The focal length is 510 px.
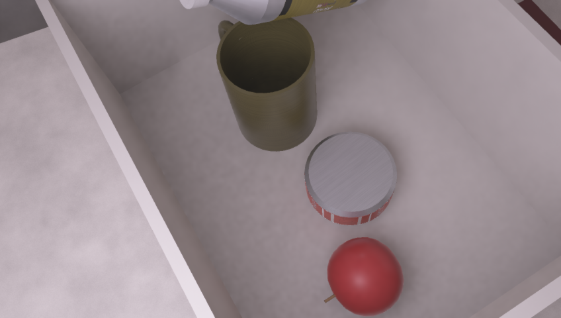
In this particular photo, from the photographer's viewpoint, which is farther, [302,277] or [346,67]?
[346,67]

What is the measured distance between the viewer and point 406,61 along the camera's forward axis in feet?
1.811

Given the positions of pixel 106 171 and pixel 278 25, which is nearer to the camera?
pixel 278 25

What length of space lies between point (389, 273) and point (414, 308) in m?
0.069

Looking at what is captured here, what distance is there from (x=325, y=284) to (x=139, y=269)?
7.02 inches

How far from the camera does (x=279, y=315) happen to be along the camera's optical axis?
46.2 cm

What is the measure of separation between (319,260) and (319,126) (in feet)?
0.452

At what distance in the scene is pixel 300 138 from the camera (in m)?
0.514

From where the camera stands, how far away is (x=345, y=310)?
45.9 centimetres

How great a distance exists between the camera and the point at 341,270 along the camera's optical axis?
415mm

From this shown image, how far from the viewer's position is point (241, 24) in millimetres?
453

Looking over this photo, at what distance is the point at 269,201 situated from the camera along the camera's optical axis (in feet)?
1.653

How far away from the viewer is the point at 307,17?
586 mm

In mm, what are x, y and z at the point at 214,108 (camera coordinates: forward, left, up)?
(550, 71, 53)

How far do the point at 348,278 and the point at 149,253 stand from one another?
201 millimetres

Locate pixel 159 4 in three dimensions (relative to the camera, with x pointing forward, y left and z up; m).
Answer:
(0.493, 0.116, 0.148)

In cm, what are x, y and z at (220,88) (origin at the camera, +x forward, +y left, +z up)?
(55.9, 6.5, 7.7)

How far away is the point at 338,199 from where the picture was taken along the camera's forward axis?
463 mm

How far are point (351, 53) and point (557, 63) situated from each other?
24.3 cm
